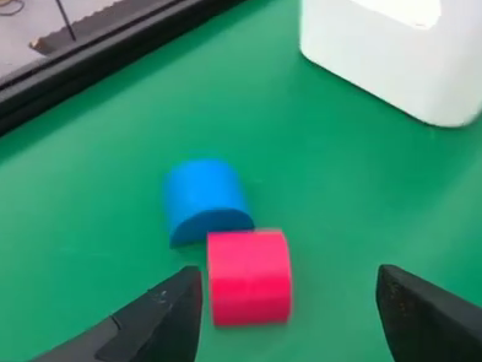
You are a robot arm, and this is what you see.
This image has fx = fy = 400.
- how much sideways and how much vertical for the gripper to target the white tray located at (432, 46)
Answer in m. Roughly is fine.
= right: 0.08 and up: 0.07
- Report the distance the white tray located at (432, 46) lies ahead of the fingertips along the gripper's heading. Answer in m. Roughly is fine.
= 0.11
